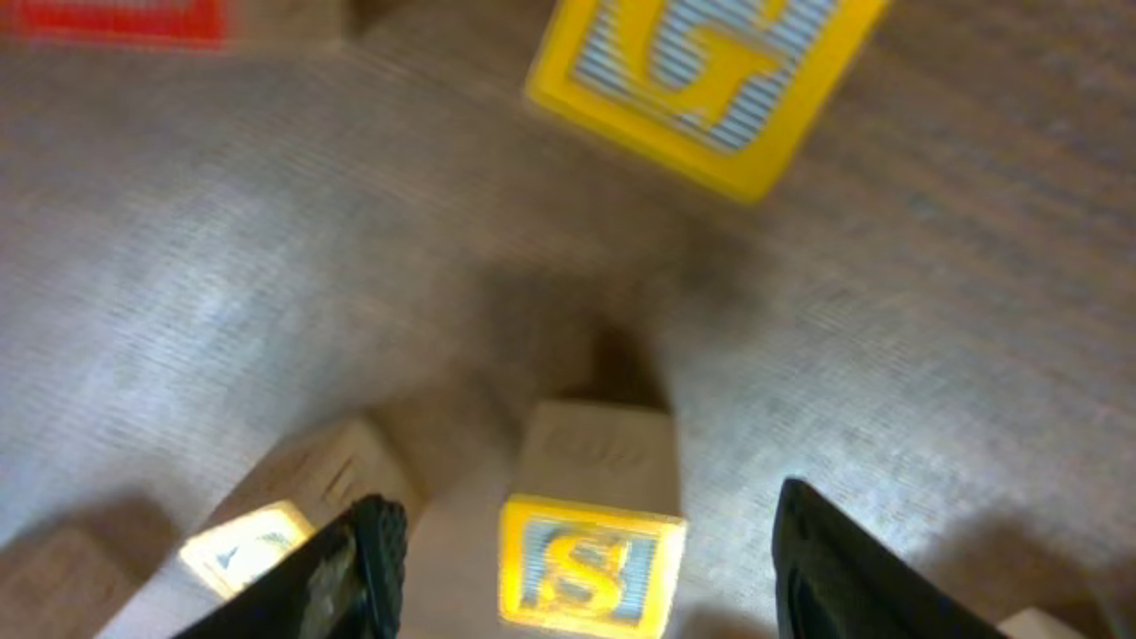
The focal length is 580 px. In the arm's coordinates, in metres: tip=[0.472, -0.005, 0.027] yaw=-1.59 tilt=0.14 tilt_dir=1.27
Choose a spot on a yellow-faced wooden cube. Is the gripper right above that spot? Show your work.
Yellow-faced wooden cube: pixel (593, 526)
Going straight down, the gripper lands at: (564, 517)
Offset right in the picture ≈ 0.005 m
Offset up in the picture ≈ -0.001 m
Picture right, in the arm's axes = (cos(yaw), sin(yaw)) = (cos(-1.59), sin(-1.59)) = (-0.019, -1.000)
Picture up, in the arm's axes = (-sin(yaw), cos(yaw)) = (1.000, -0.019)
Move = offset right × picture right + offset up × picture up = 0.005 × (-0.019, -1.000) + (-0.001) × (1.000, -0.019) = (-0.001, -0.005) m
New position = tip + move = (0.472, -0.005) + (-0.001, -0.005) = (0.471, -0.010) m
Distance to move = √((-0.001)² + (-0.005)²) = 0.005 m
Lined up (within 0.02 m)? 0.005 < 0.02, so yes
